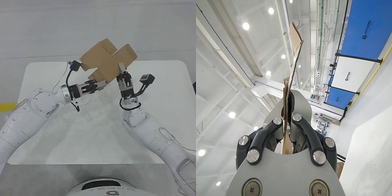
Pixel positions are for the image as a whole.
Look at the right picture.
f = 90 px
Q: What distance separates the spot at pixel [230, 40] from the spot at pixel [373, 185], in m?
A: Close to 3.271 m.
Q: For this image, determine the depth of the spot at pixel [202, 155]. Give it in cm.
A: The camera is 250.3 cm from the spot at pixel [202, 155].
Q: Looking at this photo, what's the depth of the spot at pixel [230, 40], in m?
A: Depth: 2.183 m.
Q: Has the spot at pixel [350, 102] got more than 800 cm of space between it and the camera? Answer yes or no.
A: no
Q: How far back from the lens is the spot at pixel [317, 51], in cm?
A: Roughly 488.5 cm from the viewpoint.
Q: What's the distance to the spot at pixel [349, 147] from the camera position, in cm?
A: Close to 51.6 cm.
